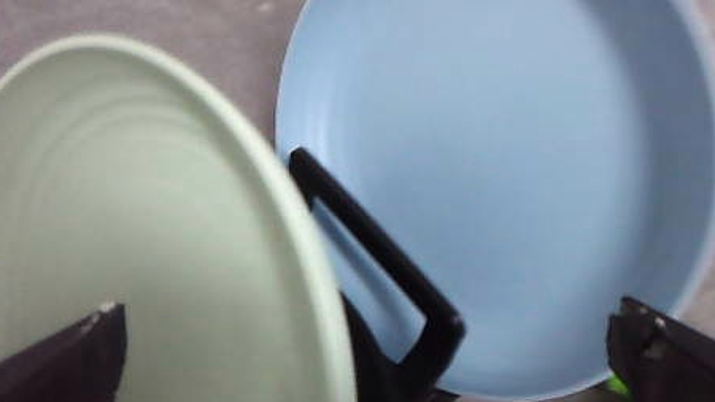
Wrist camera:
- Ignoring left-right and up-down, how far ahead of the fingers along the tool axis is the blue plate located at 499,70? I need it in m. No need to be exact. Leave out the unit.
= 0.18
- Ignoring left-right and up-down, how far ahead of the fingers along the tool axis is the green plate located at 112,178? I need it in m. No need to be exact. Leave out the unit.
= 0.09
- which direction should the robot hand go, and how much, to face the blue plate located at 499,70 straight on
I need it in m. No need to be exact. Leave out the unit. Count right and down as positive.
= (0.05, -0.01)
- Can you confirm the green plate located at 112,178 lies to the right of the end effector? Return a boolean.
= False
